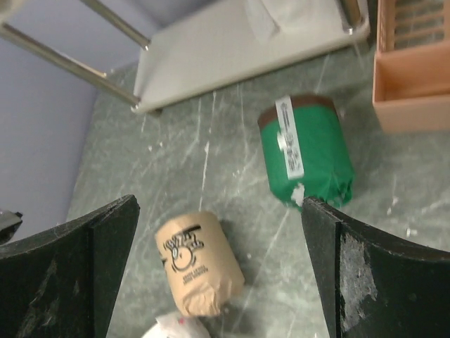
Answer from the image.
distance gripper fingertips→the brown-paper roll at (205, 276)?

~0.26 metres

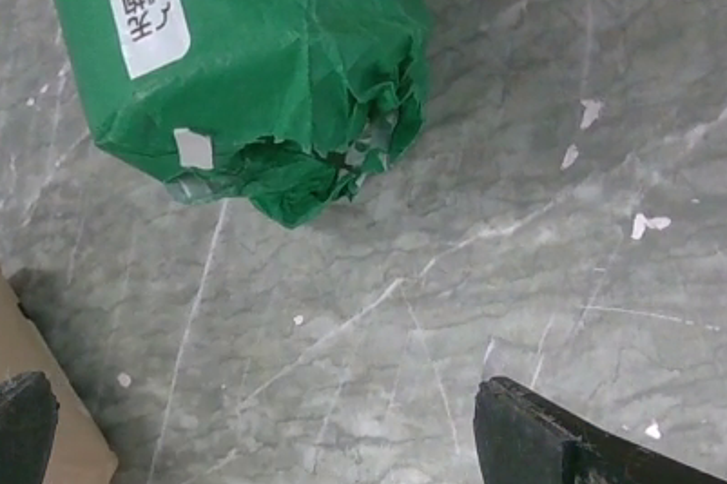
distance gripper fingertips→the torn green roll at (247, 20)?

~0.09 metres

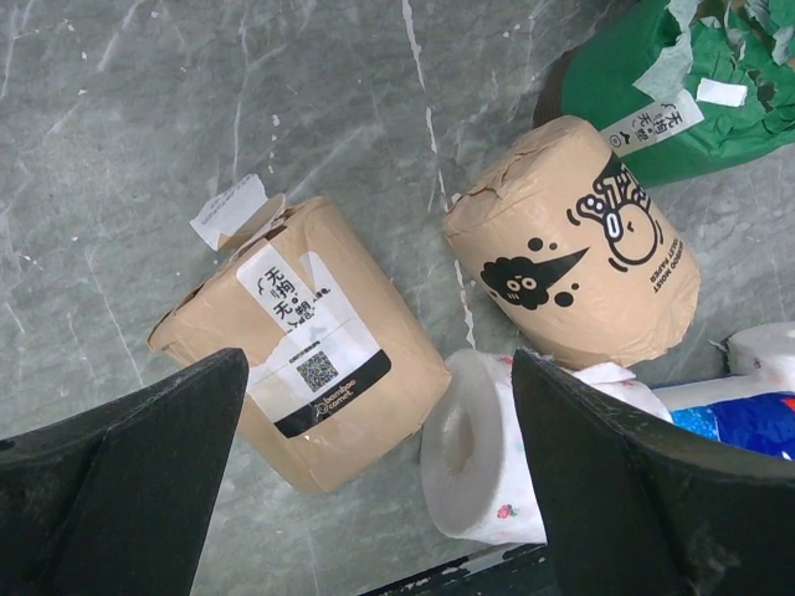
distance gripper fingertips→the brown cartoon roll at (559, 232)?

~0.14 metres

